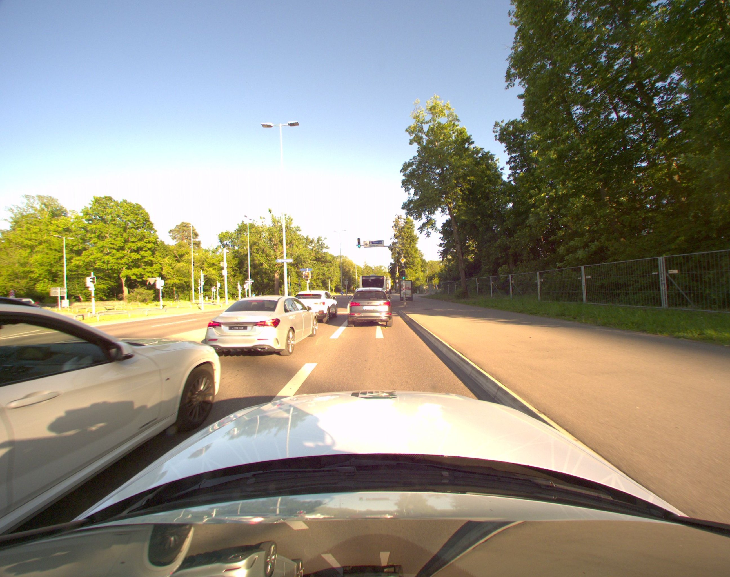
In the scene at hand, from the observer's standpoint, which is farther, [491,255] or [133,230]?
[133,230]

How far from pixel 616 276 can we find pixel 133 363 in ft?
54.5

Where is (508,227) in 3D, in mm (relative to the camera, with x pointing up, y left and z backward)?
(5198, -12268, -24264)

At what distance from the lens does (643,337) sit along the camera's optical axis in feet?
20.5

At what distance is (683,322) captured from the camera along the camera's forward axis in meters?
7.18

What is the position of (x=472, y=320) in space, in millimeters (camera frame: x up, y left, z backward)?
(-1309, -4000, -10662)

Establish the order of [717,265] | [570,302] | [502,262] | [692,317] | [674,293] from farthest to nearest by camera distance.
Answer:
[502,262]
[570,302]
[674,293]
[717,265]
[692,317]

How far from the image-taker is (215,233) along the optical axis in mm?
77522

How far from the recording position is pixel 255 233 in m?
68.3

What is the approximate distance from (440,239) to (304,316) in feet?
105

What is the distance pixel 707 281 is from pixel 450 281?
32230 mm

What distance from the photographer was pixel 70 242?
163 ft

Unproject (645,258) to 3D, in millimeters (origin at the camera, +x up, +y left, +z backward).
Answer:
(1085, -10819, -10722)

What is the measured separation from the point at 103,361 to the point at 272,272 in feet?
218

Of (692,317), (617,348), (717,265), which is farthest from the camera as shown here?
(717,265)

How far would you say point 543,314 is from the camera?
1123 cm

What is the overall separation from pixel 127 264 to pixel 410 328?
7059 cm

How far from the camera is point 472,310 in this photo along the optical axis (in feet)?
49.6

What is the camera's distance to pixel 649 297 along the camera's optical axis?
11.0 metres

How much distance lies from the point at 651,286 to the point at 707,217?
297cm

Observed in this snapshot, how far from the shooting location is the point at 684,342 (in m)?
5.59

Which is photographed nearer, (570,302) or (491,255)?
(570,302)

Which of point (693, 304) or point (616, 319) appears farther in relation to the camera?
point (693, 304)
